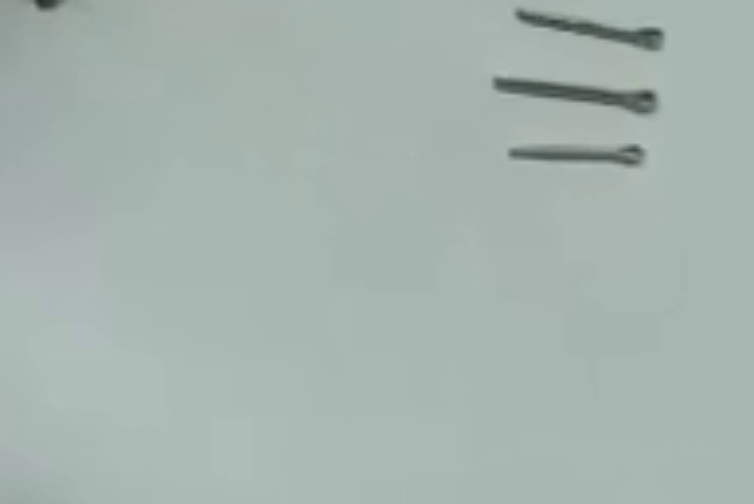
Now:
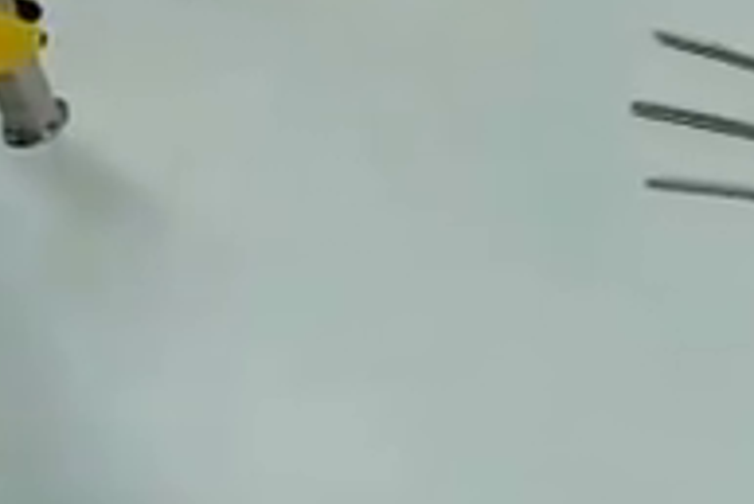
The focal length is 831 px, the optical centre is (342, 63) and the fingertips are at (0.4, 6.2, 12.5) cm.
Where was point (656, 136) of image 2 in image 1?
[518, 109]
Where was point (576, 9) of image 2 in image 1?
out of view
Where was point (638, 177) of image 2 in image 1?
[502, 149]
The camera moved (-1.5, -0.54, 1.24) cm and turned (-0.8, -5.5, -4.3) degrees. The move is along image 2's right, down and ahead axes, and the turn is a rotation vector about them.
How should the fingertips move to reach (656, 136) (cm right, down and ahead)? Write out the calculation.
Same point in image 1: (518, 109)
Lens distortion: too large to triangulate
Estimated depth ≈ 23.5 cm
Right of the camera ≈ 9.3 cm
Down from the camera ≈ 2.2 cm
Offset = (right, down, depth) − fingertips = (9.3, 2.2, 23.5) − (0.4, 6.2, 12.5) = (8.9, -4.0, 11.0) cm
Would closing now pinch that exact spot? no
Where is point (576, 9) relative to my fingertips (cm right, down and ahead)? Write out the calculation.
Same point in image 1: out of view, so can't triangulate
Estimated depth ≈ 28.6 cm
Right of the camera ≈ 8.3 cm
Down from the camera ≈ -1.9 cm
Offset = (right, down, depth) − fingertips = (8.3, -1.9, 28.6) − (0.4, 6.2, 12.5) = (7.9, -8.1, 16.1) cm
Would closing now pinch that exact spot? no
